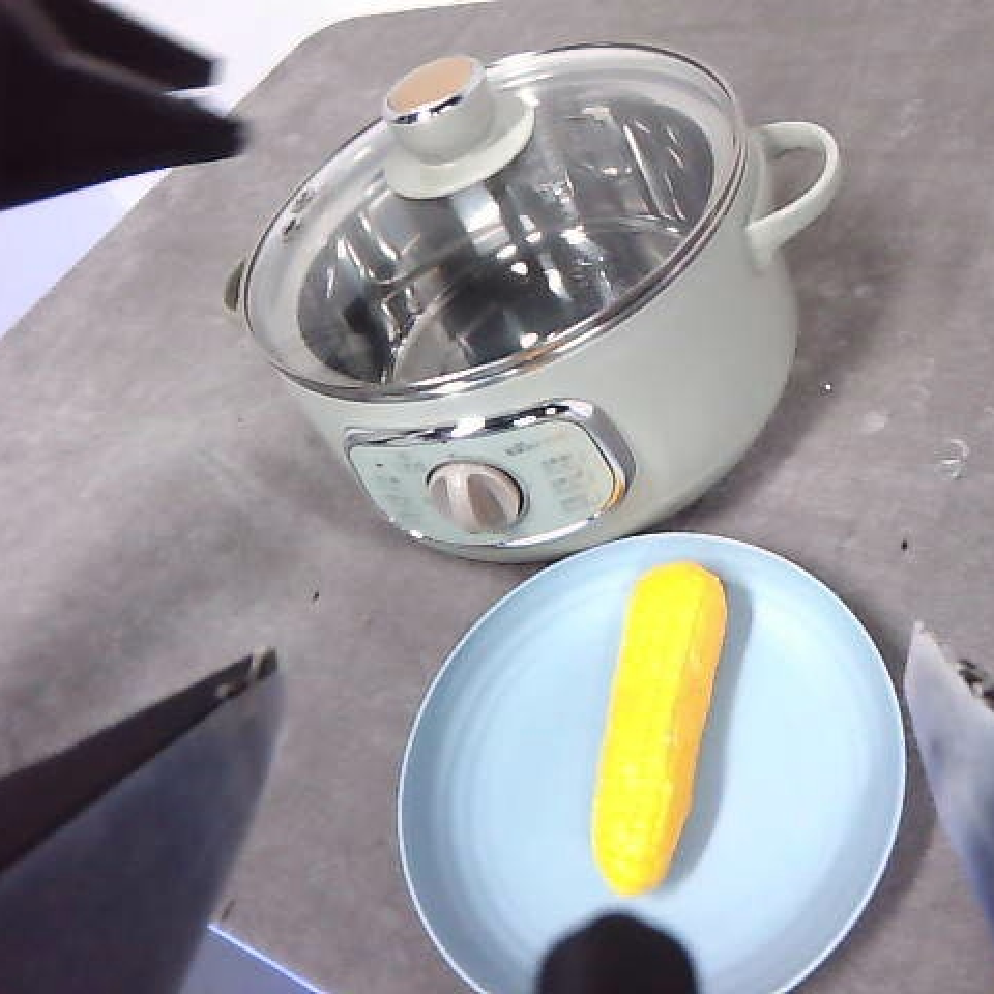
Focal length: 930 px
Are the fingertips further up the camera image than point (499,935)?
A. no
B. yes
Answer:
B. yes
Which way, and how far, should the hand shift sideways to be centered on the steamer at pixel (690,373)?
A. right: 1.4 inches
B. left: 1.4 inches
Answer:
A. right: 1.4 inches
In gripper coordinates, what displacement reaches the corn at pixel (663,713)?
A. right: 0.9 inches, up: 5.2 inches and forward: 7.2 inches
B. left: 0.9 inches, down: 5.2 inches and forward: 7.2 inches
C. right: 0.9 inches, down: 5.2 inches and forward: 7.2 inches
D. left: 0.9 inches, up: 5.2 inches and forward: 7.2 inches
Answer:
C. right: 0.9 inches, down: 5.2 inches and forward: 7.2 inches
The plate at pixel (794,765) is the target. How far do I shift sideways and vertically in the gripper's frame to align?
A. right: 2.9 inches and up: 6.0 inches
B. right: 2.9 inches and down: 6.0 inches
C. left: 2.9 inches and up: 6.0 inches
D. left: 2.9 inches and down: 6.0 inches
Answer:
B. right: 2.9 inches and down: 6.0 inches
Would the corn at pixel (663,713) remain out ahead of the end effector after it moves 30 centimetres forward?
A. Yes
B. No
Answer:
B. No
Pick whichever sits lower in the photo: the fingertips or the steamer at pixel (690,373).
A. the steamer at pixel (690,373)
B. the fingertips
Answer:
B. the fingertips
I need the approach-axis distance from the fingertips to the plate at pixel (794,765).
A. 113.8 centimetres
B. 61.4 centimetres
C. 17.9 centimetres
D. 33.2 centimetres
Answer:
C. 17.9 centimetres
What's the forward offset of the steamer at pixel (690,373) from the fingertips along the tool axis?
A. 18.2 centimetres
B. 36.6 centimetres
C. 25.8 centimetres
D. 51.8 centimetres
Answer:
C. 25.8 centimetres
